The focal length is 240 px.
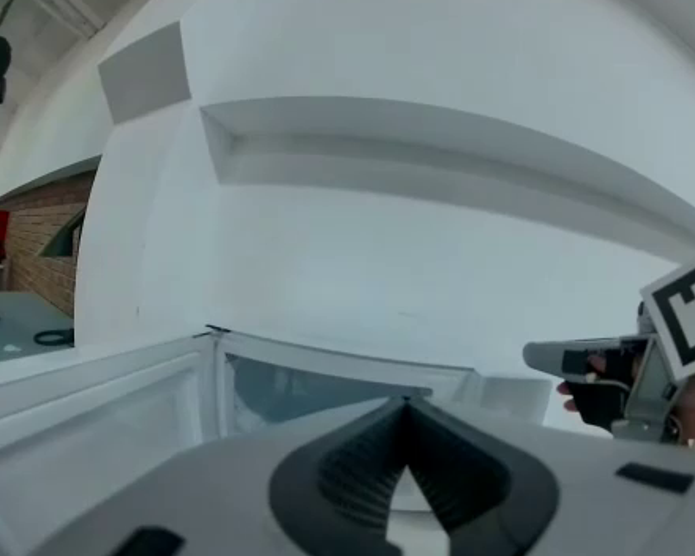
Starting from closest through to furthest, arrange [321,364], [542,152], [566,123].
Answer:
[321,364] < [566,123] < [542,152]

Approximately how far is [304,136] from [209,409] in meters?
0.655

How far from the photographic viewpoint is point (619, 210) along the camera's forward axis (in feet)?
1.413

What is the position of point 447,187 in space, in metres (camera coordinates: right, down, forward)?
(0.247, -0.237, 0.547)

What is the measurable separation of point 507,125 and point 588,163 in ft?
0.851

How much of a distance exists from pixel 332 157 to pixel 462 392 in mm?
612

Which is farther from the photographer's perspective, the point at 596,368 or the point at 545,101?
the point at 545,101

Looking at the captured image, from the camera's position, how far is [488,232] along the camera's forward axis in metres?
0.521

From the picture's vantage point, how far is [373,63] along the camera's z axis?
1.399 feet

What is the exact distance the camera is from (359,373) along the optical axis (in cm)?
28.0

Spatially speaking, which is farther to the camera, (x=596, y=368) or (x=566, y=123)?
(x=566, y=123)

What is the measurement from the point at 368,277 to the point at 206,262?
0.461 metres

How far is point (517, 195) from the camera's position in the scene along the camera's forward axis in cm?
50.9

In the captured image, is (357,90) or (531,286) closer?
(357,90)

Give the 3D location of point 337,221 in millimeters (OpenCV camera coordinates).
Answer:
(-28, -139, 595)

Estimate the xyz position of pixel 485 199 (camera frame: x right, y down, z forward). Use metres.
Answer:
(0.347, -0.208, 0.526)

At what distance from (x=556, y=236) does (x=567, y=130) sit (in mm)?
285

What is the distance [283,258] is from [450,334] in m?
0.457

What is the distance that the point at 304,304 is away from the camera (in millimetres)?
599

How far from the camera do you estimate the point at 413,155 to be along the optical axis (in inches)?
22.31

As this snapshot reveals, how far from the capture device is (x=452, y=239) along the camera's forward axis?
539 mm

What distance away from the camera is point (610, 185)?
1.292 feet

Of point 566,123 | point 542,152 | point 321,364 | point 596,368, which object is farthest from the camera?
point 542,152
